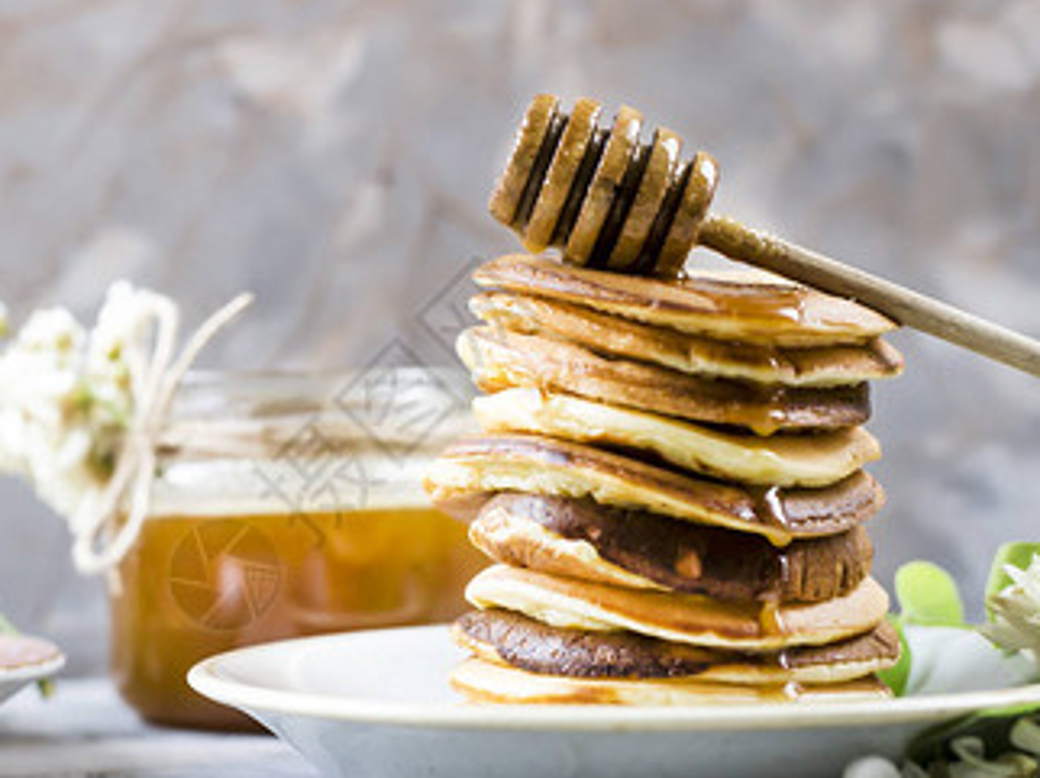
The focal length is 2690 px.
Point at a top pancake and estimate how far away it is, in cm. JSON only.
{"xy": [699, 301], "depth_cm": 57.8}
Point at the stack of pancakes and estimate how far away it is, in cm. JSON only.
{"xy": [666, 489], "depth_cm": 57.8}
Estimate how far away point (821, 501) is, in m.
0.59
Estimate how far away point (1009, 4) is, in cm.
98.7
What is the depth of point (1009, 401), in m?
0.98
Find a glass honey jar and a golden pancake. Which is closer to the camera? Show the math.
Glass honey jar: pixel (285, 524), depth ~ 76.0 cm
Golden pancake: pixel (644, 489), depth ~ 57.7 cm
Compare the depths: 57.7 < 76.0
Answer: golden pancake
